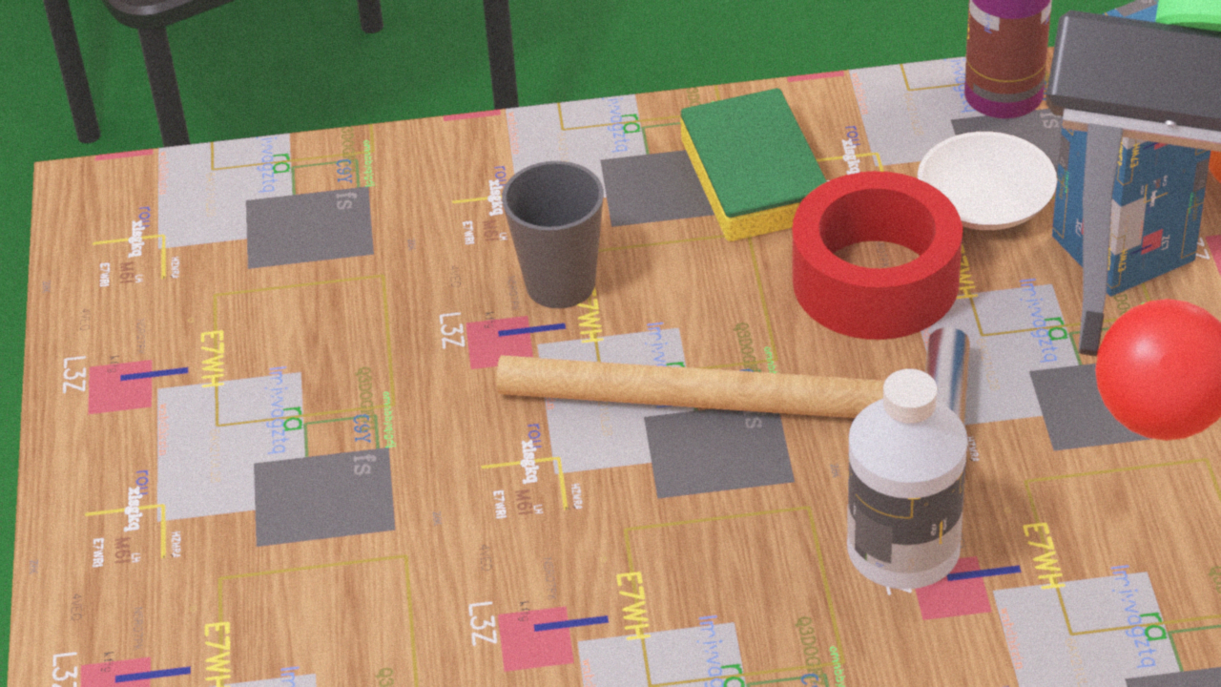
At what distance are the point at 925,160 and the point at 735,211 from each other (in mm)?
139

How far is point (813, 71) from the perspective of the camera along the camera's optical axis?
10.771ft

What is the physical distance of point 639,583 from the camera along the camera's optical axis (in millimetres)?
1630

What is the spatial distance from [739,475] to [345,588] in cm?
25.3

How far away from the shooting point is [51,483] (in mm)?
1710

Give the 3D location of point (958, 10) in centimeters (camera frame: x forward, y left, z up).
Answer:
(335.1, -42.9, 41.1)

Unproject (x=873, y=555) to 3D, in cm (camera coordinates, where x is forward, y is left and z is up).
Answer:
(160.5, -15.5, -12.5)

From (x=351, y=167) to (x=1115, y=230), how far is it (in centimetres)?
53.5

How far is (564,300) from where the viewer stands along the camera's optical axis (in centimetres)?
179.0

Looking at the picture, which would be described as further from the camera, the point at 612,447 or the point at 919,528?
the point at 612,447

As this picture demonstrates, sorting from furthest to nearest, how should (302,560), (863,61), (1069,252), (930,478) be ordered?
(863,61) → (1069,252) → (302,560) → (930,478)

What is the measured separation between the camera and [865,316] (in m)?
1.748

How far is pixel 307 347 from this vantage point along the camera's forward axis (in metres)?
1.783

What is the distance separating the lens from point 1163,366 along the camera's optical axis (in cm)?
122.9

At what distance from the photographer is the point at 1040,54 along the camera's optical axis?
1877 millimetres

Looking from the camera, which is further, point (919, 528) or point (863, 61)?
point (863, 61)

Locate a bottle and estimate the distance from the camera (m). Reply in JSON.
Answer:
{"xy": [906, 485], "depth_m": 1.550}

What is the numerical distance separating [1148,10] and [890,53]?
160.6 cm

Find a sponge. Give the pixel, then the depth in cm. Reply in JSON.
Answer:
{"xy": [751, 161], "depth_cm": 184.7}
